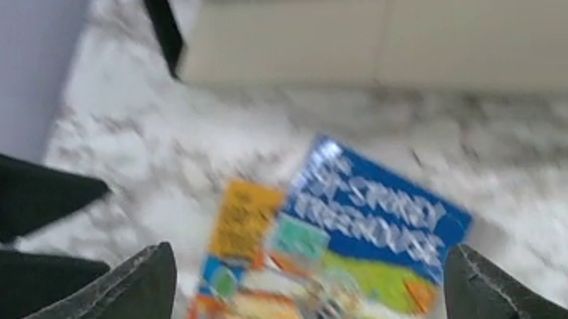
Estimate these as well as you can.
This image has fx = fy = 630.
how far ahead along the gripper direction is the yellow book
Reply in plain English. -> Along the tool axis, the yellow book sits beyond the tool tip by 23.2 centimeters.
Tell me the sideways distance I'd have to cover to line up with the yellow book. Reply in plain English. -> Measured left/right from the fingertips, the yellow book sits 6.2 centimeters left.
